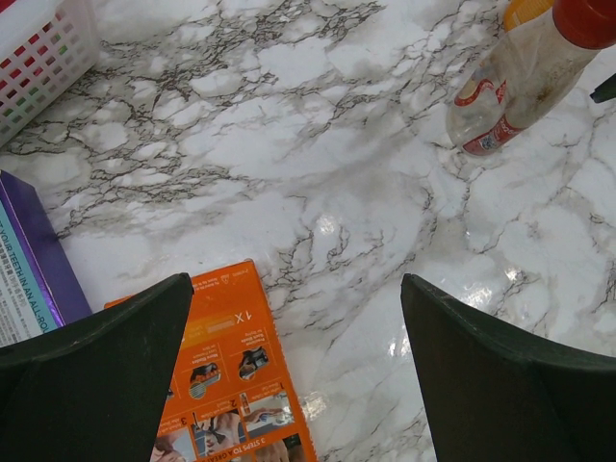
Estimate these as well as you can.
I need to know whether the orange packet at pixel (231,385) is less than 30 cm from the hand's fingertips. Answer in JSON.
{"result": true}
